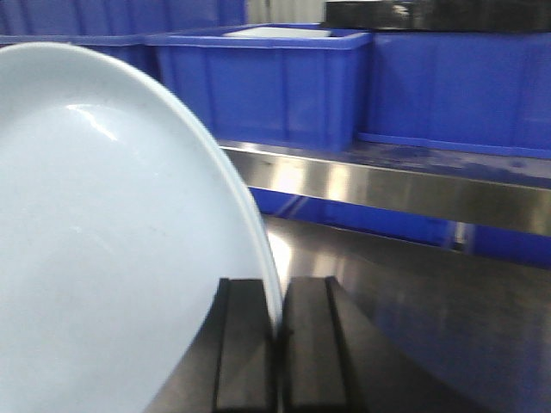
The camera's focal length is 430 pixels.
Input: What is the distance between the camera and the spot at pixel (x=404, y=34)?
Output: 631 mm
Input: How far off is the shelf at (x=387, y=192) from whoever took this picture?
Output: 563 mm
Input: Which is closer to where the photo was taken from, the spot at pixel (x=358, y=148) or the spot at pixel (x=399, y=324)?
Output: the spot at pixel (x=399, y=324)
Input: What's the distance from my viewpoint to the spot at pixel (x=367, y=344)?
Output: 85 mm
